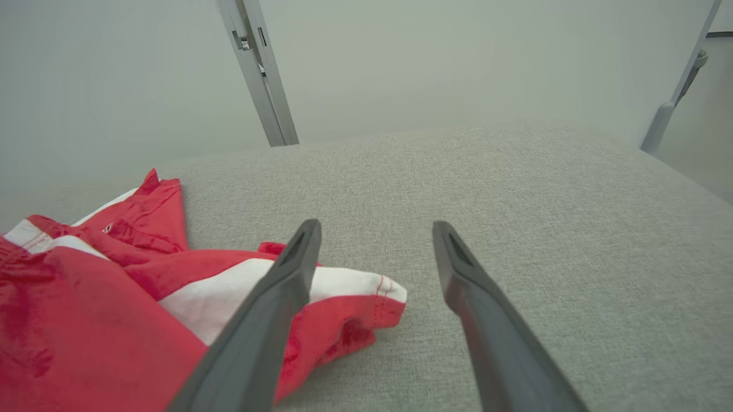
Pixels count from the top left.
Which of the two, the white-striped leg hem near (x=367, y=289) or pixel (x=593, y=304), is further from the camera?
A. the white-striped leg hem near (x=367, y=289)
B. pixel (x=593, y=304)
B
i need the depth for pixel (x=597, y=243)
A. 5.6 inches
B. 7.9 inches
B
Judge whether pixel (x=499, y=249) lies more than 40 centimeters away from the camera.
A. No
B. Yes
A
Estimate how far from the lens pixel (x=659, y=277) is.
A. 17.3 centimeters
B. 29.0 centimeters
A
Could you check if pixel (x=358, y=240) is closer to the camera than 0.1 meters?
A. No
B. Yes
A
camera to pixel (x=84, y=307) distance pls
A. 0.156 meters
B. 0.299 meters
A
